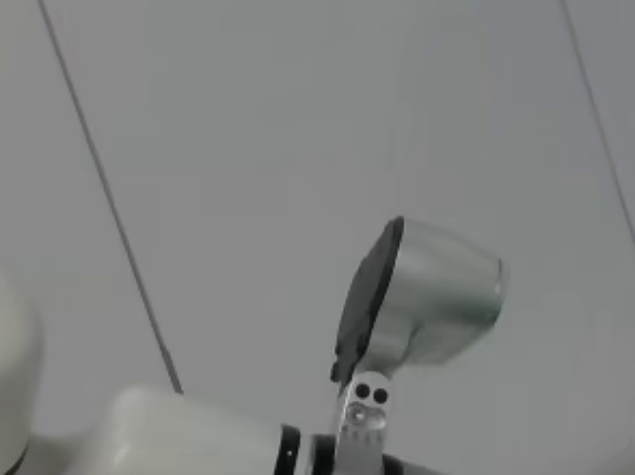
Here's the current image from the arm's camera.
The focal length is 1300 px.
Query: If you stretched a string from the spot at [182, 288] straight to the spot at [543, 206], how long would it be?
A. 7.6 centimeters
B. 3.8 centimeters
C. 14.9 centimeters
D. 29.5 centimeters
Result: D
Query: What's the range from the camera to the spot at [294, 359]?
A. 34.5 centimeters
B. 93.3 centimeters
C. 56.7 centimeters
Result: B
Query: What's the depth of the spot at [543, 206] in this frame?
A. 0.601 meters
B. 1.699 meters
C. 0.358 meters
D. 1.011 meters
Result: D
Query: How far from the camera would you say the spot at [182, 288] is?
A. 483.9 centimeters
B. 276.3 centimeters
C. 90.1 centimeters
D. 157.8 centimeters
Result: C
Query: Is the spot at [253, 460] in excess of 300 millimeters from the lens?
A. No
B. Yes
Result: B
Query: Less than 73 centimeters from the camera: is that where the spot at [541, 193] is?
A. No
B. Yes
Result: A
